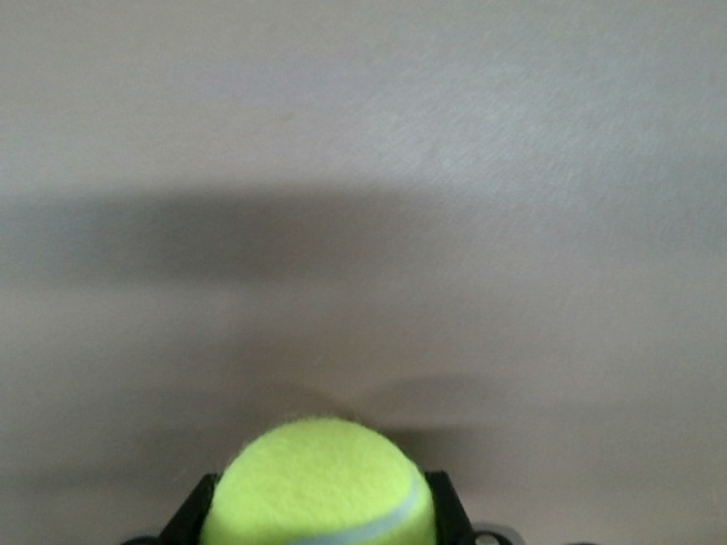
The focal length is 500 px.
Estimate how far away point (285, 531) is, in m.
0.111
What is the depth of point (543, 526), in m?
0.186
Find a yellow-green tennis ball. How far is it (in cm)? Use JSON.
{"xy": [320, 528], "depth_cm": 11.1}
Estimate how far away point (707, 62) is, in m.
0.146
